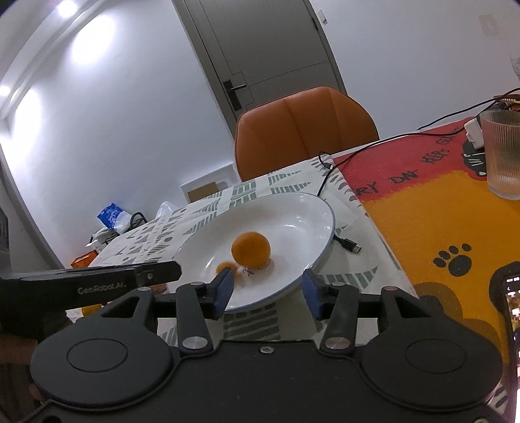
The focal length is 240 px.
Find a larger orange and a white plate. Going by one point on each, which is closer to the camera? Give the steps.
Larger orange: at (251, 248), depth ≈ 26.3 cm
White plate: at (309, 208), depth ≈ 29.8 cm
Compare the depths: 26.3 < 29.8
Closer: larger orange
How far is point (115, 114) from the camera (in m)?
1.56
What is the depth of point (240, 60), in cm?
144.8
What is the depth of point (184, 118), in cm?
162.2
